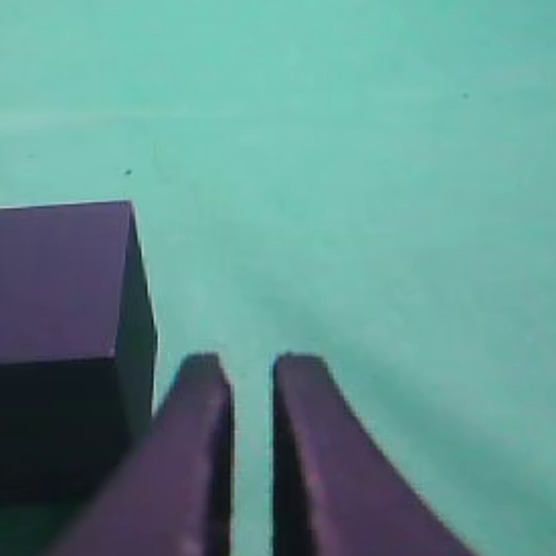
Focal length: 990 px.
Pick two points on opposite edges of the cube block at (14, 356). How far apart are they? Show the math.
True span ≈ 7.7 cm
Edges: (6, 208), (24, 505)
Apparent span = √((24 − 6)² + (505 − 208)²) = 298 px
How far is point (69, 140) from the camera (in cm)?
38.4
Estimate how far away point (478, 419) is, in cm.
27.1
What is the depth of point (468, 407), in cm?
27.5
